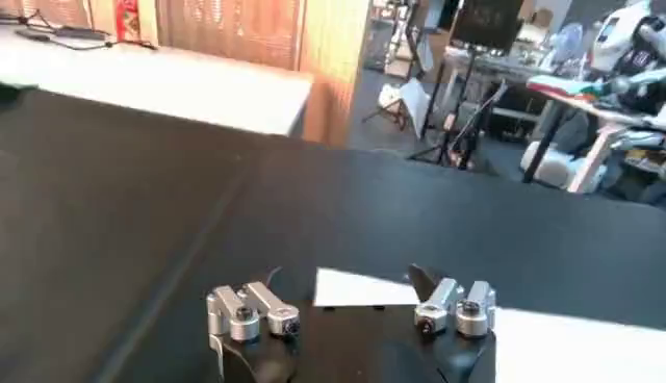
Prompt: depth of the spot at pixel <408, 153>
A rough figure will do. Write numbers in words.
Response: two hundred ninety-eight centimetres

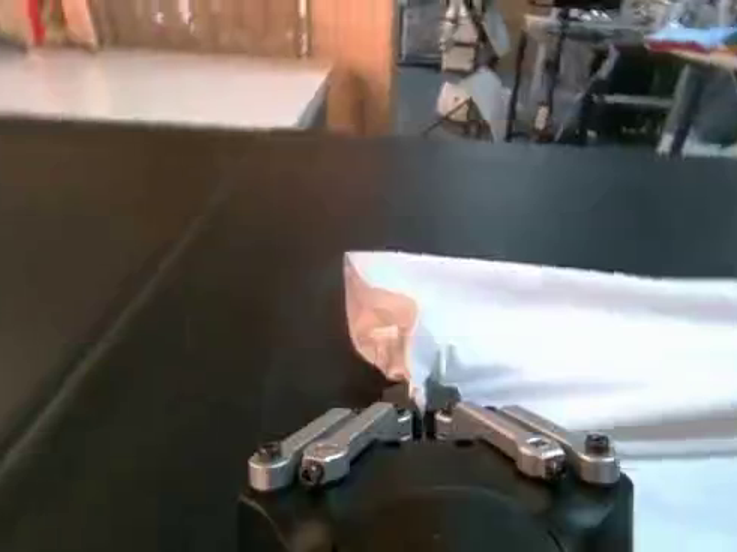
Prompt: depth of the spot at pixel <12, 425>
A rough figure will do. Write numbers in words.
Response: twenty-two centimetres

